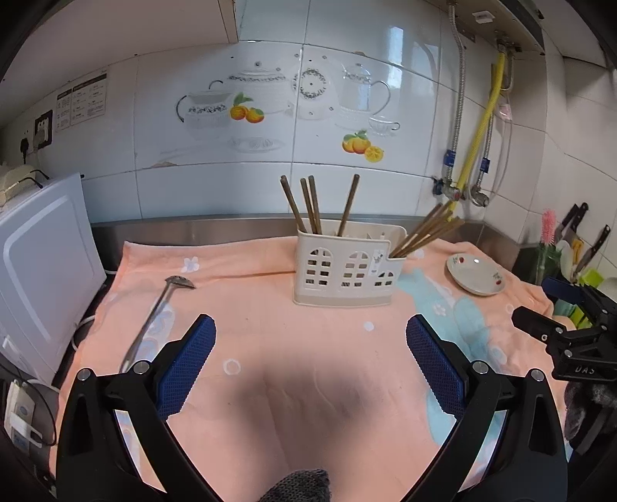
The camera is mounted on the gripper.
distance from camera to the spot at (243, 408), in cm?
That's 23.7 centimeters.

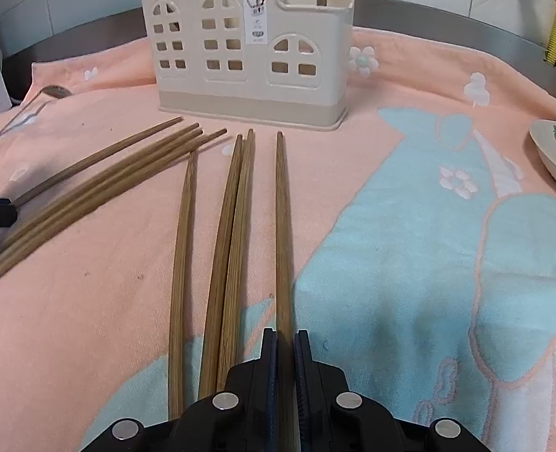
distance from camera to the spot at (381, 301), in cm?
That's 14.0 centimeters.

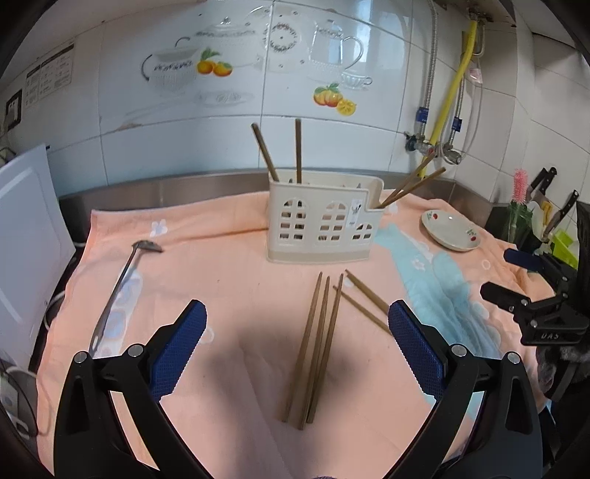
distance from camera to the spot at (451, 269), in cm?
That's 41.0 centimeters.

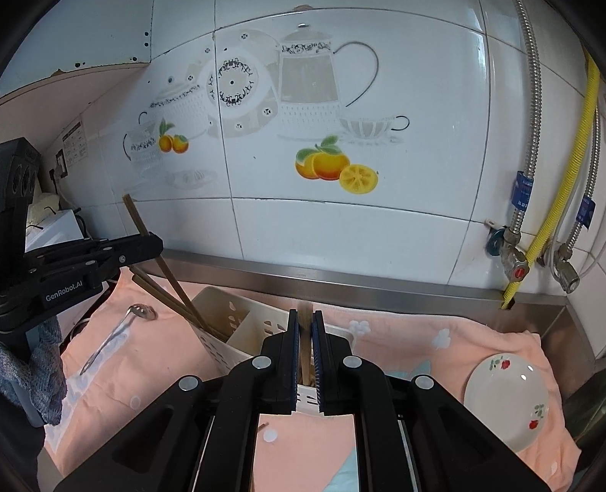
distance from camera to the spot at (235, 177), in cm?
That's 30.4 centimeters.

